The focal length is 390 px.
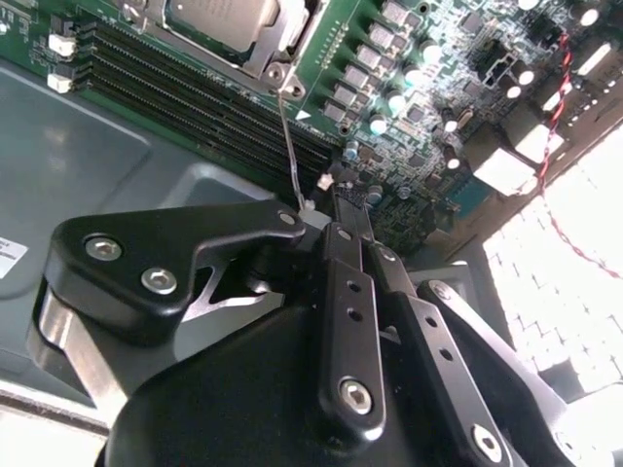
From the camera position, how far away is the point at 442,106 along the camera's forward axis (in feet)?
0.625

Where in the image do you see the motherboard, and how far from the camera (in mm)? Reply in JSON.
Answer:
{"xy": [428, 58], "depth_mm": 171}

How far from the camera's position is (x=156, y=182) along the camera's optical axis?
0.657 ft

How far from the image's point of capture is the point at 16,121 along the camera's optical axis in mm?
184

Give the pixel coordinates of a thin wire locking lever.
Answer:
(291, 156)

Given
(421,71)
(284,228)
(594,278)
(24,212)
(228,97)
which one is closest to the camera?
(284,228)

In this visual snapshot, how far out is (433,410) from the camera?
0.232 ft

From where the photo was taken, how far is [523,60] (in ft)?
0.563

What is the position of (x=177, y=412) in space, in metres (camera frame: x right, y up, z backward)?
(-0.019, -0.026, -0.056)

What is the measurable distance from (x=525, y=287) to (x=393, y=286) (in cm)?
8.3

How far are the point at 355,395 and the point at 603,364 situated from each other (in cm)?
10.1

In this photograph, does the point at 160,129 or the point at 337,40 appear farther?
the point at 160,129

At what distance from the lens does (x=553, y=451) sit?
0.076 m

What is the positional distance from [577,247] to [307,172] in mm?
134

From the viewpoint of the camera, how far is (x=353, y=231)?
13.3 centimetres

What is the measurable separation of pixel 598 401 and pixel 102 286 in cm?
13.8

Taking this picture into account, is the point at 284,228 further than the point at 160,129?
No

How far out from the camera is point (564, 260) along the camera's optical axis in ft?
0.485

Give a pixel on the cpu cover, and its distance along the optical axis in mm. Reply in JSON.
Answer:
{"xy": [264, 53], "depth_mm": 177}

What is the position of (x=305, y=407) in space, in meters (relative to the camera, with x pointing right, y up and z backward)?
(-0.001, -0.030, -0.065)
